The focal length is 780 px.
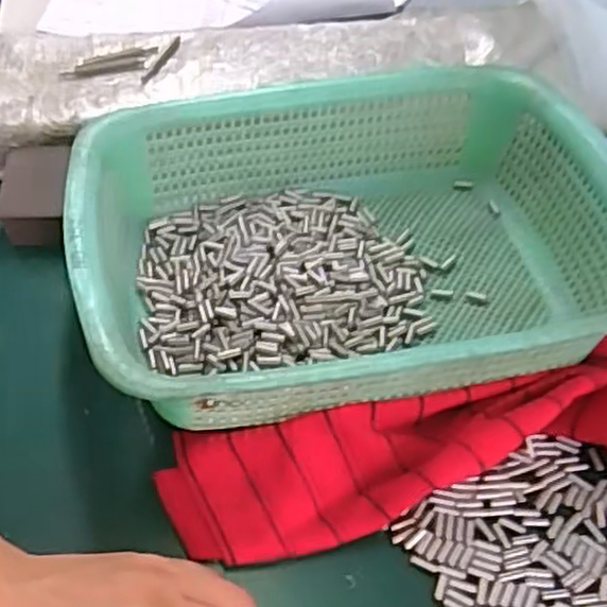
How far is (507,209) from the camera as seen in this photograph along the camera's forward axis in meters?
0.525

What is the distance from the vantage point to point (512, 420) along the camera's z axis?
1.301 ft

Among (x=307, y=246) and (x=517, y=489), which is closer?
(x=517, y=489)

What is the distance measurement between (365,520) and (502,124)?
0.279m

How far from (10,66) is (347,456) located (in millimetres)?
371

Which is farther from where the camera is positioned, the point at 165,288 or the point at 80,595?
the point at 165,288

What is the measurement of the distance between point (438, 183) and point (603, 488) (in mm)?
230

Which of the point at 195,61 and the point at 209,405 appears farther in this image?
the point at 195,61

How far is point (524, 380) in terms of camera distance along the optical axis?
418mm

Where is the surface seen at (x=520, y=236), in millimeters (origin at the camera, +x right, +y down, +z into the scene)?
(136, -41, 513)

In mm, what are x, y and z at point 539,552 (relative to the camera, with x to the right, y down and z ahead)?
(115, 122, 385)

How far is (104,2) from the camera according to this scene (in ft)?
2.281

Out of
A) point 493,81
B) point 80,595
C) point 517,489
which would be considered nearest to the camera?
point 80,595

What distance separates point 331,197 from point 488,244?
0.343 feet

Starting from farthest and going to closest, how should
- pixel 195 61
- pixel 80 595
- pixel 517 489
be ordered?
1. pixel 195 61
2. pixel 517 489
3. pixel 80 595

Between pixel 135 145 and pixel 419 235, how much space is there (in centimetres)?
18.7

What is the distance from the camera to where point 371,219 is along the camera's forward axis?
520 millimetres

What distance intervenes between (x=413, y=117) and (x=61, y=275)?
9.71 inches

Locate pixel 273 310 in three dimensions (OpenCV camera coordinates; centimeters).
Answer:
(-1.7, 0.4, 43.9)

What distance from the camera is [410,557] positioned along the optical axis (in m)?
0.378

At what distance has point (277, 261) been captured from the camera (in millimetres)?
465

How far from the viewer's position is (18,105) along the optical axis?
0.521m

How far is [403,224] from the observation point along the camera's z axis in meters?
0.521
